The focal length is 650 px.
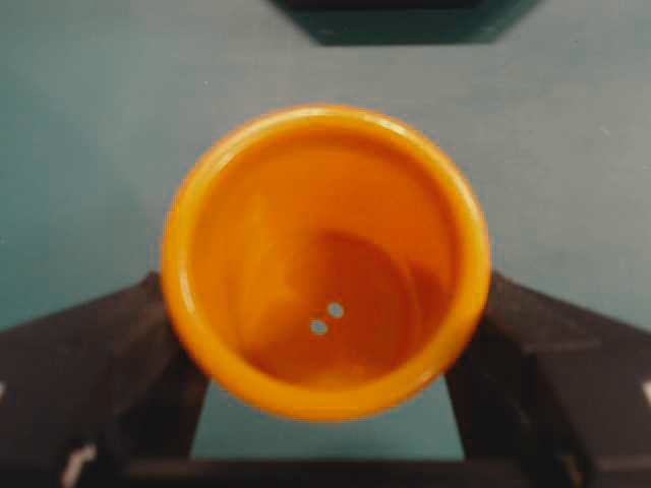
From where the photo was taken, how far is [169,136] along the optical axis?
0.199m

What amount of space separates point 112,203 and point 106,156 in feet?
0.051

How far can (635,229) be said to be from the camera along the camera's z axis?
183 millimetres

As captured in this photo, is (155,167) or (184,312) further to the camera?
(155,167)

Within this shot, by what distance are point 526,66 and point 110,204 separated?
133mm

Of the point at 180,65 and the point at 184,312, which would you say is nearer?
the point at 184,312

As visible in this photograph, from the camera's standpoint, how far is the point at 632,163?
187 mm

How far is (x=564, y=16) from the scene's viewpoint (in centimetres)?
20.0

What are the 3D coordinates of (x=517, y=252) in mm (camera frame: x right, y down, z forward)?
(58, 4, 183)

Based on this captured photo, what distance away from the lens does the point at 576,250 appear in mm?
183

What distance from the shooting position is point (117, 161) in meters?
0.198

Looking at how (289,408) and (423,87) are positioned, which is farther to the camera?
(423,87)

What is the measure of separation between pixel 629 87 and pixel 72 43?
0.576ft

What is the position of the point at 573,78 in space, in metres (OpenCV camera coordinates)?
(0.078, -0.049, 0.194)

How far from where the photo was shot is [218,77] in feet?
0.668

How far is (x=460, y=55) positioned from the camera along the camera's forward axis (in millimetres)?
199

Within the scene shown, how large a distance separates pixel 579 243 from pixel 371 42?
0.088 meters

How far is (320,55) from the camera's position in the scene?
8.02 inches

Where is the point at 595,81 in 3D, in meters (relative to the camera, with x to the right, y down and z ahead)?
(0.085, -0.048, 0.194)

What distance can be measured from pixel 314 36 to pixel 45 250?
0.348 feet
